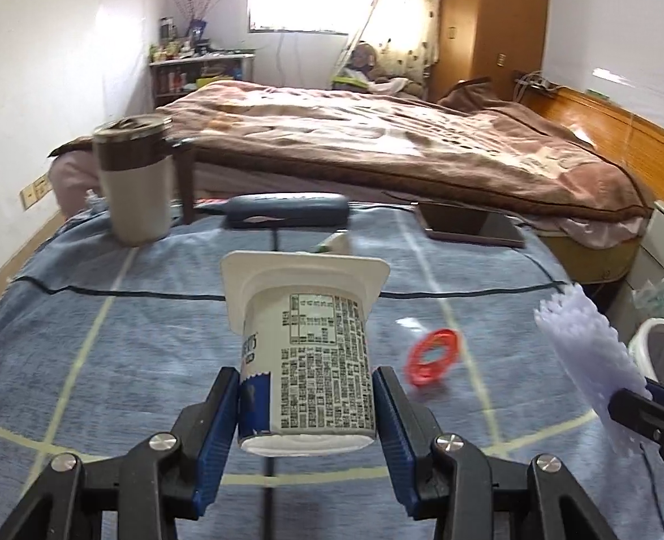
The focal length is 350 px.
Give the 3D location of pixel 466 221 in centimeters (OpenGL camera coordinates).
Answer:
(18.4, 6.6, -44.6)

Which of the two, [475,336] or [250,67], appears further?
[250,67]

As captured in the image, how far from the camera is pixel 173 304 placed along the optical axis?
277 mm

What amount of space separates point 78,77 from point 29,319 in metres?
1.707

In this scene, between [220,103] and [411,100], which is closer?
[220,103]

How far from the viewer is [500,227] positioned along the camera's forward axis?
0.454m

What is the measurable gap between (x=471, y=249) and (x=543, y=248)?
141 mm

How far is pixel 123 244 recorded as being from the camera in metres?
0.334

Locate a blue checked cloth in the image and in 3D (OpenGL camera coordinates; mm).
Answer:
(95,349), at (-184, -61, -222)

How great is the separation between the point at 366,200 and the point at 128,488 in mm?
716

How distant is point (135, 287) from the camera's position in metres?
0.286

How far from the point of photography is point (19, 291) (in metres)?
0.229

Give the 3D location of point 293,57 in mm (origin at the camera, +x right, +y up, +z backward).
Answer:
(-272, 1703, -2406)

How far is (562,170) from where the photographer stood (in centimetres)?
105.6

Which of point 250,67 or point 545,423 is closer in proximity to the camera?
point 545,423

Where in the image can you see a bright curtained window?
(310, 4)

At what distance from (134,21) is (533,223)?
2441mm

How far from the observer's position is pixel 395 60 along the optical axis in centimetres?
240.8

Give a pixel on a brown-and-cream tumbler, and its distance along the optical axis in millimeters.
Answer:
(136, 179), 303 millimeters

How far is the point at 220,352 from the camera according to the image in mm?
244

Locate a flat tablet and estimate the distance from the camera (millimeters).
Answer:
(474, 225), 443 millimeters

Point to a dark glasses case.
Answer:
(287, 210)

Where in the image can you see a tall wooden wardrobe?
[496, 4]
